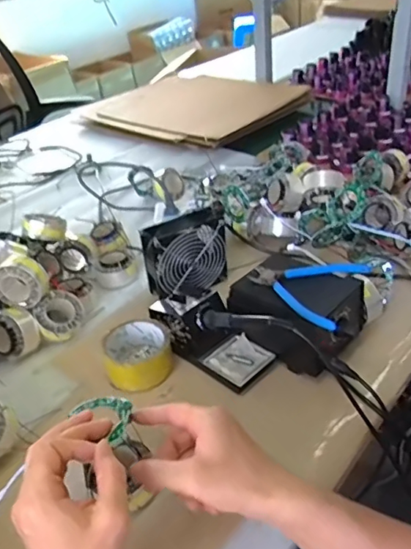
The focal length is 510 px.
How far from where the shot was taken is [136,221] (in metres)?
1.066

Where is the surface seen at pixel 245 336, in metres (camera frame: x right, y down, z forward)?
(0.054, 0.081, 0.672)

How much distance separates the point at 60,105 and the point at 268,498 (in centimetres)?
213.9

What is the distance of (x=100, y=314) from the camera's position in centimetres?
78.1

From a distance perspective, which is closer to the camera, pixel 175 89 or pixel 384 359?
pixel 384 359

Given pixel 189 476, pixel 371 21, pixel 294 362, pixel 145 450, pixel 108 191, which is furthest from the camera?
pixel 371 21

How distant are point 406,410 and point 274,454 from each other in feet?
2.043

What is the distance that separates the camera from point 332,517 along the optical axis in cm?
39.9

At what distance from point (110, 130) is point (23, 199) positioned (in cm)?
39.9

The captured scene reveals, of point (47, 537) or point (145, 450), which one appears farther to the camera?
point (145, 450)

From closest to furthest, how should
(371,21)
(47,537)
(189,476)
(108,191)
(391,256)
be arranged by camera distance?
1. (47,537)
2. (189,476)
3. (391,256)
4. (108,191)
5. (371,21)

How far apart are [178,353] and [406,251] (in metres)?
0.394

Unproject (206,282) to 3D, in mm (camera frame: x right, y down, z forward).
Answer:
(3, 12, 782)

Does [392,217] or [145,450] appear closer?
[145,450]

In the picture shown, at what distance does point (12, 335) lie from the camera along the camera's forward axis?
0.684 meters

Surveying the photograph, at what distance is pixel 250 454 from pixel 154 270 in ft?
1.224

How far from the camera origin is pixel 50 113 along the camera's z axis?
2.176m

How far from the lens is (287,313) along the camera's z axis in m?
0.603

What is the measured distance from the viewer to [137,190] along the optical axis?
110.1 centimetres

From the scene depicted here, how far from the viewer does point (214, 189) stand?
3.071 feet

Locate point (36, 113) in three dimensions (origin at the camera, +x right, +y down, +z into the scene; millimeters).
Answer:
(-728, -695, 2241)

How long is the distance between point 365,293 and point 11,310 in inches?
18.56

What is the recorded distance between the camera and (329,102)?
61.28 inches
